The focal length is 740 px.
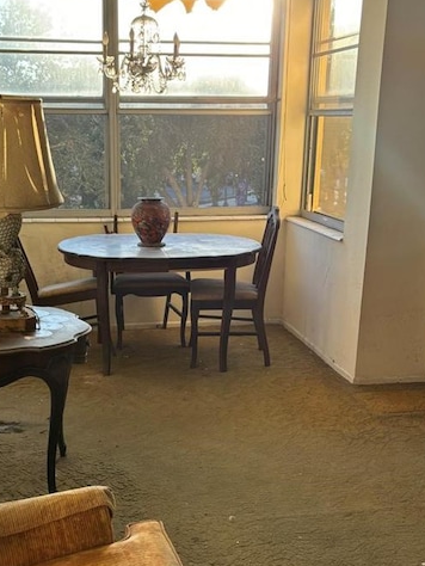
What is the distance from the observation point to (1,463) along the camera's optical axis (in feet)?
10.3

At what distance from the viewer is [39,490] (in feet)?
9.50

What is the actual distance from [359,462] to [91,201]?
9.70ft

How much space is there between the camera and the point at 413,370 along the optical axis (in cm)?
441

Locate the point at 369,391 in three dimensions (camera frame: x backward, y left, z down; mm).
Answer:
(-4250, -896, 623)

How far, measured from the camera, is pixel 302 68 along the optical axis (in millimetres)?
5359

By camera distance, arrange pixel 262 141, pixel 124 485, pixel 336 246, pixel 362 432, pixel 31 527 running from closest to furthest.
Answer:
pixel 31 527 < pixel 124 485 < pixel 362 432 < pixel 336 246 < pixel 262 141

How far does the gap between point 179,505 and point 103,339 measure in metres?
1.74

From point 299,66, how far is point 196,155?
92 centimetres

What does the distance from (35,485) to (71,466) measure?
9.1 inches

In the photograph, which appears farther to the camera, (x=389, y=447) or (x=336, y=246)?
(x=336, y=246)

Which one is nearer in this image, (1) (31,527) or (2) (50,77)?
(1) (31,527)

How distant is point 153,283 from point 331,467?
2003 mm

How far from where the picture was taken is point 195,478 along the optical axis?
3.09m

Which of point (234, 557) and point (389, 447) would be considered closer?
point (234, 557)

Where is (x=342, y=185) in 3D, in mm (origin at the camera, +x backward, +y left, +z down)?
(-4832, -813, -605)

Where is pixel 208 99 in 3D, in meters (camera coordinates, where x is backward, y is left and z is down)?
(-5.45, 0.04, -1.30)

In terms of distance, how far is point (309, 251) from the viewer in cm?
505

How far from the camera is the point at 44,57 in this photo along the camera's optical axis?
516 centimetres

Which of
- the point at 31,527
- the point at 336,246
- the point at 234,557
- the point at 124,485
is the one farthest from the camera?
the point at 336,246

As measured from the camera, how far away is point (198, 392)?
4.16 meters

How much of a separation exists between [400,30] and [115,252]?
1931mm

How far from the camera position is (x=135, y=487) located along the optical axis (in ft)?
9.74
